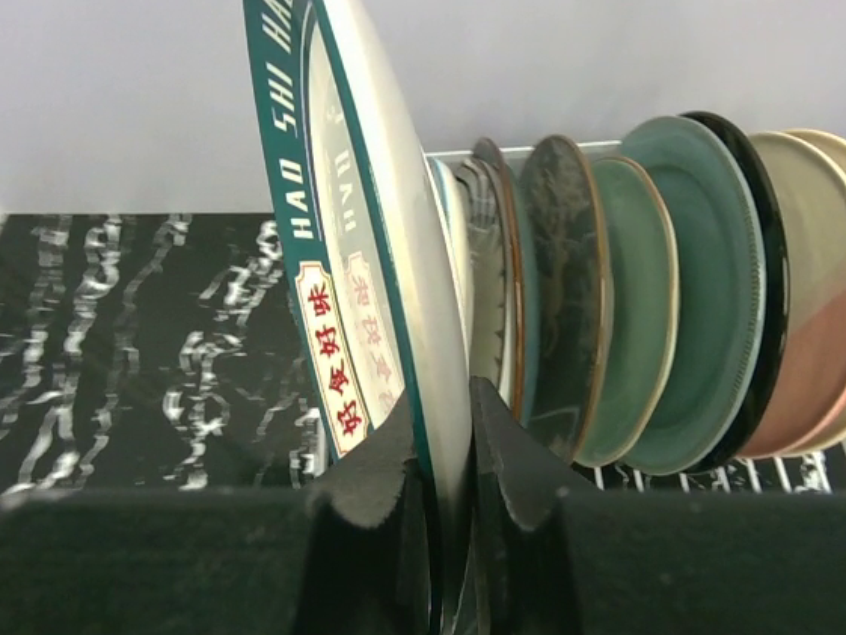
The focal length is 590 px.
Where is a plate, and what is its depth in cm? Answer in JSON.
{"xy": [691, 168], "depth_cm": 33.0}
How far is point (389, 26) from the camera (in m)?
0.382
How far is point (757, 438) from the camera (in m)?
0.337
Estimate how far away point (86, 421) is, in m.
0.471
